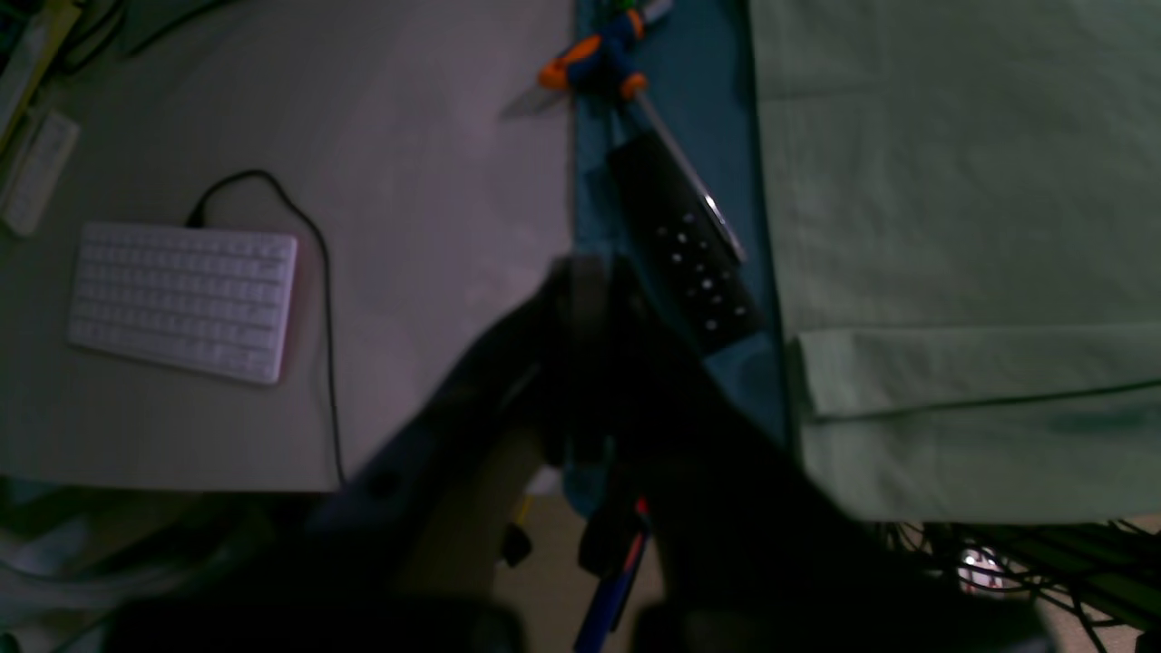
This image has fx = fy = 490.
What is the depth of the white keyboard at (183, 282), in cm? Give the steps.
True size ≈ 12.4 cm
Edge pixels: (171, 366), (191, 228)
Size in the image = √((191 - 171)² + (366 - 228)²) = 139 px
Distance = focal length × true size / size in the image = 490 × 12.4 / 139 = 43.7 cm
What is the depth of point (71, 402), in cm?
49.5
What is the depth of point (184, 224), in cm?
47.6
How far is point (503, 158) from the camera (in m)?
0.373
